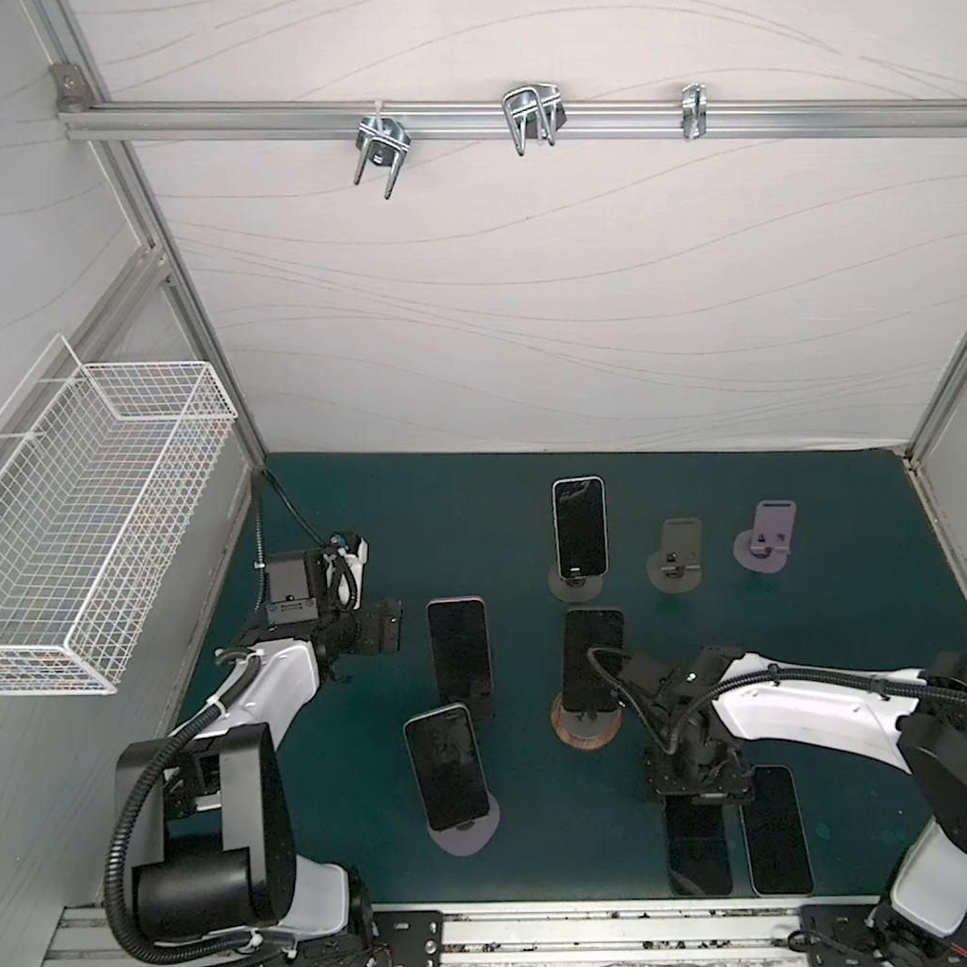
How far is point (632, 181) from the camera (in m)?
0.91
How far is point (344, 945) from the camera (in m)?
0.69
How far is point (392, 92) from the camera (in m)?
0.82
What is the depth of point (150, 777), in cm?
44.5
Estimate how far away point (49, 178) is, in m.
0.78
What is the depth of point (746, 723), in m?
0.61
